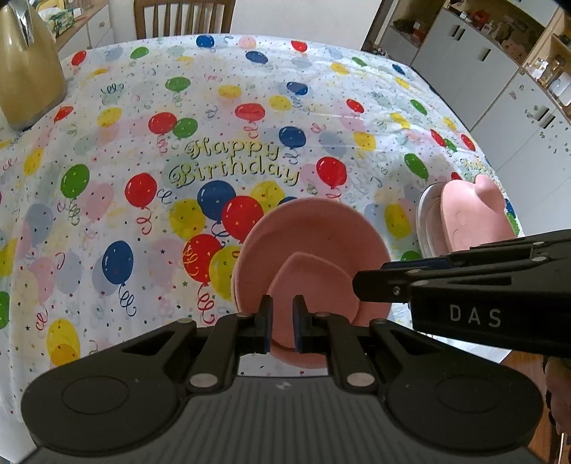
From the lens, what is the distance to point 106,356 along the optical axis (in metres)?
0.060

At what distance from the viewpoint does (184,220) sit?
265mm

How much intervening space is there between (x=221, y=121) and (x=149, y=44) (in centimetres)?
33.1

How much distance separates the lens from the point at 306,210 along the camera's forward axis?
17.8 centimetres

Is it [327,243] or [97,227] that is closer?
[327,243]

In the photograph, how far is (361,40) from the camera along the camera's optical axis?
44.76 inches

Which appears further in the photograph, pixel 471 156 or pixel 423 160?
pixel 471 156

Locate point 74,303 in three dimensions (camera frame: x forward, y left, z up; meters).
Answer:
(0.201, 0.208, -0.066)

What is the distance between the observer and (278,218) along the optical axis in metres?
0.174

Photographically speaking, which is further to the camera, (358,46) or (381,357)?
(358,46)

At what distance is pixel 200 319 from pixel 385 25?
344.2cm

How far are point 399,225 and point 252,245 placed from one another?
0.230 m

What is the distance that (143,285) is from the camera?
22.7 centimetres

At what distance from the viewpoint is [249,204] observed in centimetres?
29.1

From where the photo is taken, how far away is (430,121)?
0.483 meters

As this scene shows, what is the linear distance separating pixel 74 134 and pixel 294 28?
120.7 cm

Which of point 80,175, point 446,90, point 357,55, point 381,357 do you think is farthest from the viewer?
point 446,90

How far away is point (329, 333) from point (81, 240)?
0.274m

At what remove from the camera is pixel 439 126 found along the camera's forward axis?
0.482 metres

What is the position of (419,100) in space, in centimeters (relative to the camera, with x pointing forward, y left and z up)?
(51.9, -33.0, 33.0)

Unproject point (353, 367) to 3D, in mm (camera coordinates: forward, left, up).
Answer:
(64, -19, -35)

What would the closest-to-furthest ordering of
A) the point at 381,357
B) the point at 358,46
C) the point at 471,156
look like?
the point at 381,357
the point at 471,156
the point at 358,46

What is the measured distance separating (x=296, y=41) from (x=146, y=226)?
0.537 meters
